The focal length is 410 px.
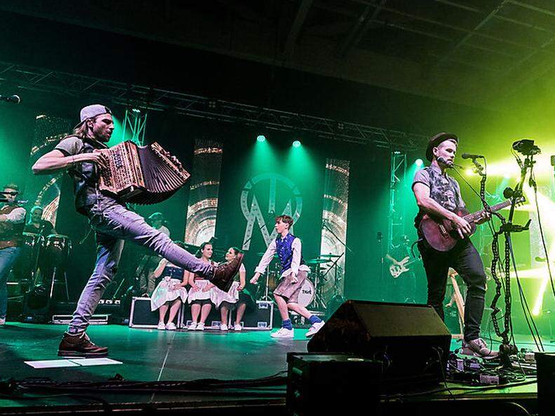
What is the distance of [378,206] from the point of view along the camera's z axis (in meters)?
12.8

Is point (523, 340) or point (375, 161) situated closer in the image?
point (523, 340)

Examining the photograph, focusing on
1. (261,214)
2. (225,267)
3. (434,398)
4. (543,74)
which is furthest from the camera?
(261,214)

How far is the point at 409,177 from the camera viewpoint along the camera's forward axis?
42.1ft

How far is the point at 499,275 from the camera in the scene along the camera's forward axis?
8651 millimetres

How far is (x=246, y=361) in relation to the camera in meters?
3.61

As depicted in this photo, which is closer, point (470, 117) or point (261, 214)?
point (470, 117)

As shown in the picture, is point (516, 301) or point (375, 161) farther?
point (375, 161)

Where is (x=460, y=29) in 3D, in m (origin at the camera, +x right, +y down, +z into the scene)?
(3.57, -3.47, 7.88)

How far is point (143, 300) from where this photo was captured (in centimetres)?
768

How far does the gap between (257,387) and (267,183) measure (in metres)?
9.72

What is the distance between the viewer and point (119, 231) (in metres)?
3.35

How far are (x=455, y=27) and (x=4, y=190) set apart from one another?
365 inches

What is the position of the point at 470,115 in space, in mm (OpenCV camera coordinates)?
(4544, -2172, 9553)

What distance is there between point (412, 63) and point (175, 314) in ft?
24.4

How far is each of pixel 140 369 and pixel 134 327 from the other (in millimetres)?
4584

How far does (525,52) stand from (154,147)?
832 cm

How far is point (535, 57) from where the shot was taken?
8516mm

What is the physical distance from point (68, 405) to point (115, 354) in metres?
1.94

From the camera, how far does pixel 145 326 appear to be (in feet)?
24.4

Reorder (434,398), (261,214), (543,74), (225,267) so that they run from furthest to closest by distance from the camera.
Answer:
(261,214)
(543,74)
(225,267)
(434,398)

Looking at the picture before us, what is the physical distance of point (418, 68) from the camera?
9.37 metres

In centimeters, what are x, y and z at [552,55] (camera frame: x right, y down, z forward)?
(564, -313, 828)
